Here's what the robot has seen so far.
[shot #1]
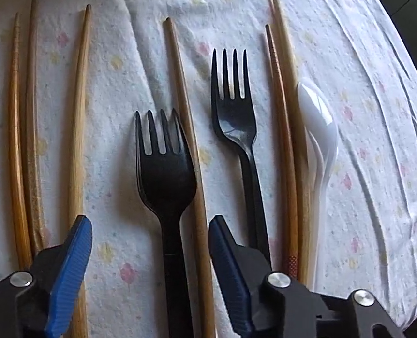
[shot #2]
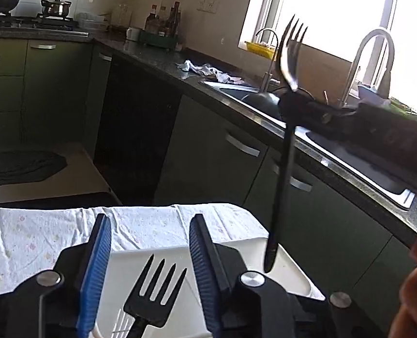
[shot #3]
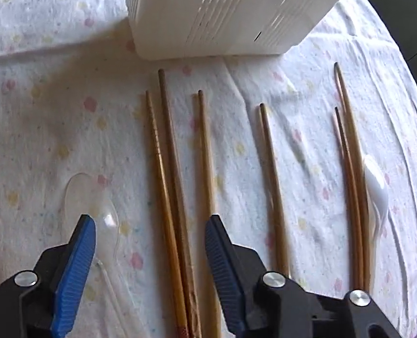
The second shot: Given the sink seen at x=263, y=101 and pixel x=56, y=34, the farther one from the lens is pixel x=56, y=34.
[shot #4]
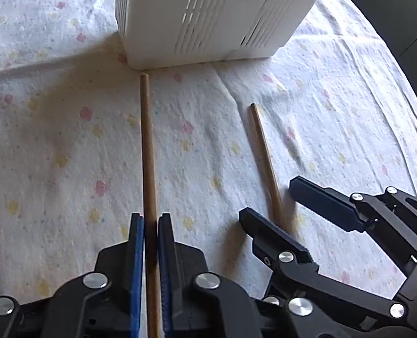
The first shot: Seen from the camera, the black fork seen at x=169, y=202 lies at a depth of 13.4 centimeters.
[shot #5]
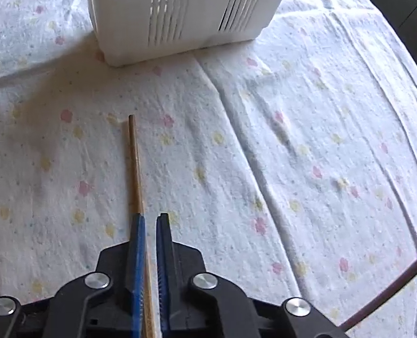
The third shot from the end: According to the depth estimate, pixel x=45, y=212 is 14.5 centimeters from the camera.
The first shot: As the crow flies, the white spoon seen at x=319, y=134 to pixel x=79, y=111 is 13.2 centimeters.
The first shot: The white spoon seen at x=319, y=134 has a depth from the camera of 16.6 centimeters.
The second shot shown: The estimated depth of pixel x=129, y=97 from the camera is 127.8 centimeters.
